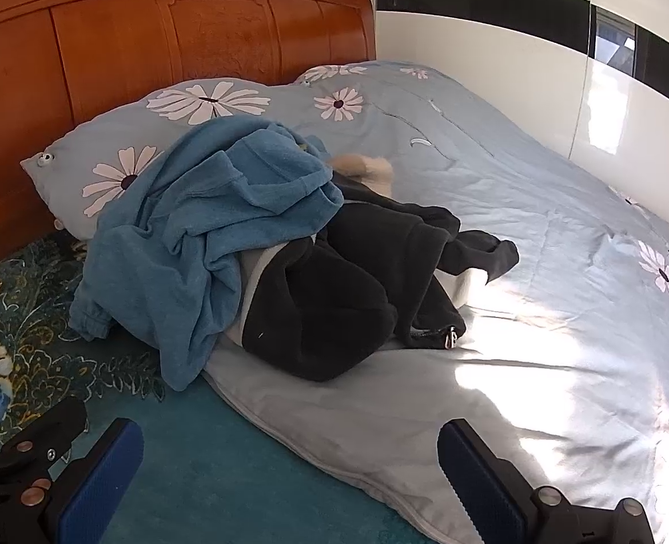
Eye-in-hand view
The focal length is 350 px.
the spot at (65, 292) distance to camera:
42.3 cm
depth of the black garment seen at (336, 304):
33.0 cm
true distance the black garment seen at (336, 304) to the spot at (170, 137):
45.2 cm
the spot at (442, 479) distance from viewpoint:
23.7 cm
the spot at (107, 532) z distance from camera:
18.2 cm
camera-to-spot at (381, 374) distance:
32.5 cm
